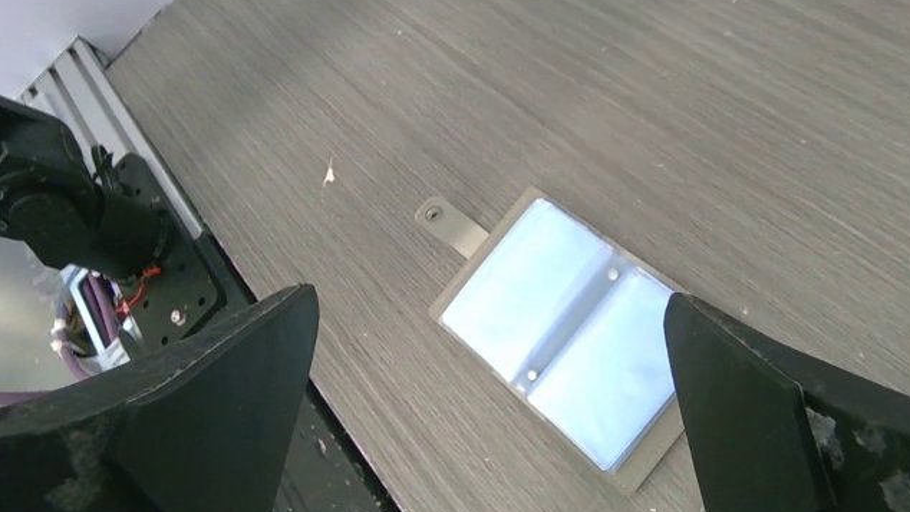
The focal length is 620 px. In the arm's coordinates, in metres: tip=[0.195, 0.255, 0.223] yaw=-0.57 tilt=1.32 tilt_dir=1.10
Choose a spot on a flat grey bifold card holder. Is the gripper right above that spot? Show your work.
Flat grey bifold card holder: pixel (561, 326)
Spot straight below the gripper: (633, 414)
Gap right in the image ≈ -0.035 m
Gap up in the image ≈ 0.049 m
Image right, in the arm's axes = (cos(yaw), sin(yaw)) = (cos(-0.57), sin(-0.57)) = (0.842, -0.540)
Image up, in the arm's axes = (-sin(yaw), cos(yaw)) = (0.540, 0.842)
Move = gap right * image right + gap up * image up = -0.035 * (0.842, -0.540) + 0.049 * (0.540, 0.842) = (-0.003, 0.060) m
Target = tip + move = (0.195, 0.255) + (-0.003, 0.060) = (0.192, 0.315) m
Distance to move = sqrt((-0.003)^2 + 0.060^2) = 0.060 m
Lined up (within 0.02 m)? 0.060 >= 0.02, so no
